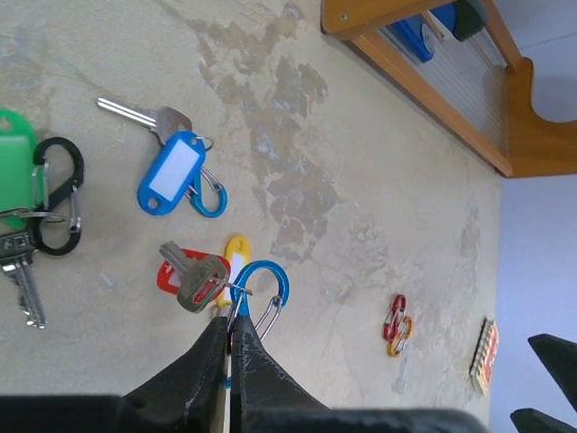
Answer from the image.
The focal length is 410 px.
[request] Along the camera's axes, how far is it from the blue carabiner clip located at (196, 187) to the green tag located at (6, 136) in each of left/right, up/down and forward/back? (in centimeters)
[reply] Left 7cm, then up 1cm, then back 7cm
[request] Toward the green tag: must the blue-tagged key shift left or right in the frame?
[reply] Left
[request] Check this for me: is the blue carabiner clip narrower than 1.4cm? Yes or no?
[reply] No
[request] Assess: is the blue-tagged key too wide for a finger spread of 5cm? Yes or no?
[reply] No
